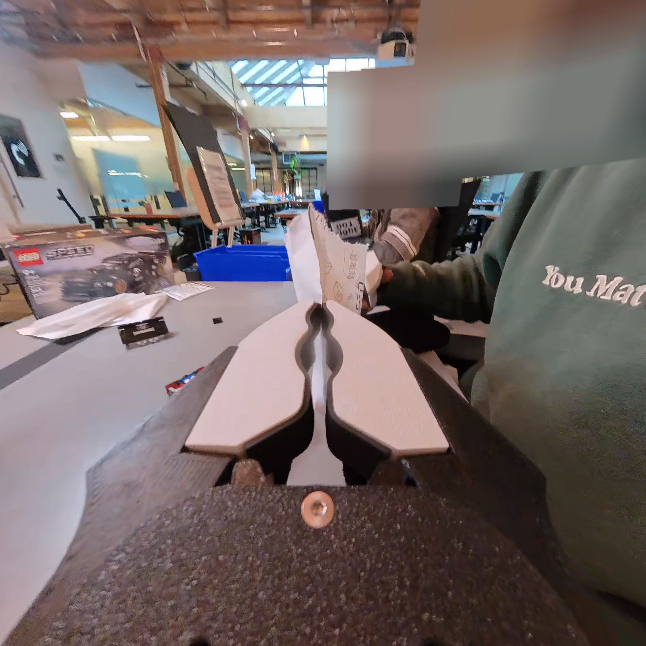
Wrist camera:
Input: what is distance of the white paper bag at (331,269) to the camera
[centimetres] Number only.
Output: 15.2
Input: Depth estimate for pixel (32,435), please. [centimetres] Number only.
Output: 26.8
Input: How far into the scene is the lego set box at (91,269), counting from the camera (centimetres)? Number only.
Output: 54.5
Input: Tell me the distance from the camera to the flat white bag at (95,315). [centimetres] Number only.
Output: 47.7
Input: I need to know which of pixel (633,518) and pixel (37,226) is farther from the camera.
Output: pixel (37,226)
